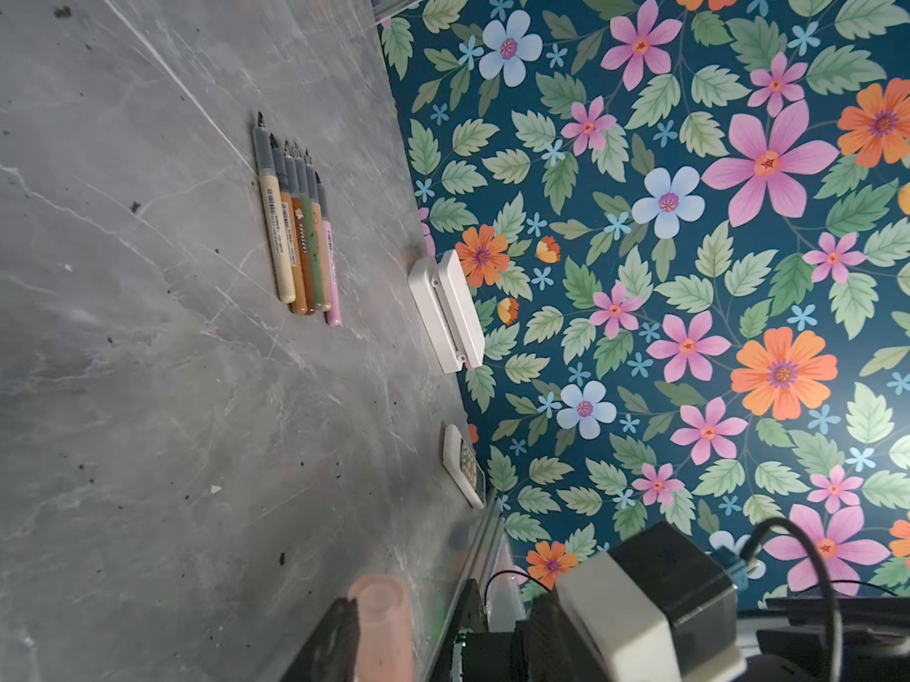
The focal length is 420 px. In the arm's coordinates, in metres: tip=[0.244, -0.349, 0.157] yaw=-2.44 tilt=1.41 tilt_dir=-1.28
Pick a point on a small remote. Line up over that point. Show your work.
Small remote: pixel (461, 465)
Spot straight below the gripper: (29, 662)
Offset right in the picture ≈ 0.355 m
Offset up in the picture ≈ 0.234 m
Picture right, in the arm's axes = (cos(yaw), sin(yaw)) = (cos(-2.44), sin(-2.44)) = (-0.764, -0.645)
Picture up, in the arm's axes = (-sin(yaw), cos(yaw)) = (0.645, -0.764)
Move = offset right × picture right + offset up × picture up = 0.355 × (-0.764, -0.645) + 0.234 × (0.645, -0.764) = (-0.120, -0.408) m
Target = tip + move = (0.244, -0.349) + (-0.120, -0.408) = (0.124, -0.757) m
Distance to move = √((-0.120)² + (-0.408)²) = 0.425 m
Already lined up (within 0.02 m)? 0.425 ≥ 0.02, so no
